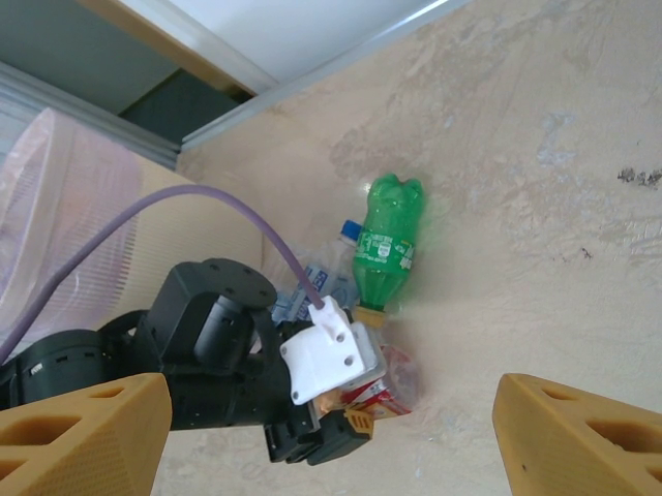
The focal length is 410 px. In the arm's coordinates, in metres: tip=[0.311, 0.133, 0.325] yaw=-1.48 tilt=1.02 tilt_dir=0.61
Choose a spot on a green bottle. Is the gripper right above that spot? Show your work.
Green bottle: pixel (385, 243)
Going straight down, the gripper lands at: (583, 399)
Gap right in the picture ≈ -0.137 m
Gap up in the picture ≈ 0.148 m
Picture right, in the arm's axes = (cos(yaw), sin(yaw)) = (cos(-1.48), sin(-1.48)) = (0.091, -0.996)
Picture up, in the arm's axes = (-sin(yaw), cos(yaw)) = (0.996, 0.091)
Move = gap right × picture right + gap up × picture up = -0.137 × (0.091, -0.996) + 0.148 × (0.996, 0.091) = (0.135, 0.150) m
Goal = tip + move = (0.311, 0.133) + (0.135, 0.150) = (0.446, 0.283) m
Distance to move = √(0.135² + 0.150²) = 0.202 m
Lined up (within 0.02 m)? 0.202 ≥ 0.02, so no
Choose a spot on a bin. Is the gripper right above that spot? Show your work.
Bin: pixel (52, 227)
Going straight down, the gripper lands at: (583, 399)
Gap right in the picture ≈ -0.360 m
Gap up in the picture ≈ 0.150 m
Picture right, in the arm's axes = (cos(yaw), sin(yaw)) = (cos(-1.48), sin(-1.48)) = (0.091, -0.996)
Picture up, in the arm's axes = (-sin(yaw), cos(yaw)) = (0.996, 0.091)
Move = gap right × picture right + gap up × picture up = -0.360 × (0.091, -0.996) + 0.150 × (0.996, 0.091) = (0.117, 0.372) m
Goal = tip + move = (0.311, 0.133) + (0.117, 0.372) = (0.428, 0.505) m
Distance to move = √(0.117² + 0.372²) = 0.390 m
Lined up (within 0.02 m)? 0.390 ≥ 0.02, so no
